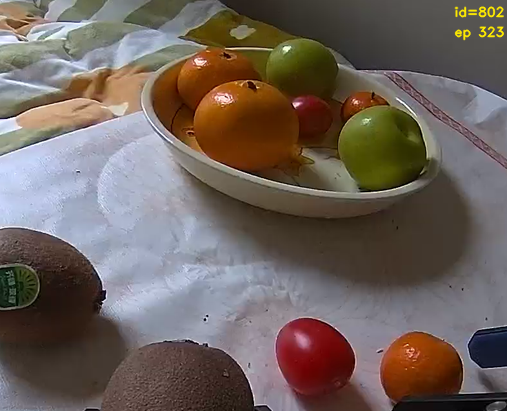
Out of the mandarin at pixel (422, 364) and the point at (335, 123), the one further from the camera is the point at (335, 123).
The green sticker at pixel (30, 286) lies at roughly 17 cm from the camera.
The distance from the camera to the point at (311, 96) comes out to 34 cm.
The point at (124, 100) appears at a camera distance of 70 cm.
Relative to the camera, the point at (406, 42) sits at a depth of 98 cm.
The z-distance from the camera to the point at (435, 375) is 18 cm.
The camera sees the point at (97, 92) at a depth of 73 cm.
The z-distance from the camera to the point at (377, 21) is 102 cm.
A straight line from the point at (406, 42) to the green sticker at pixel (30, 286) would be 100 cm long.
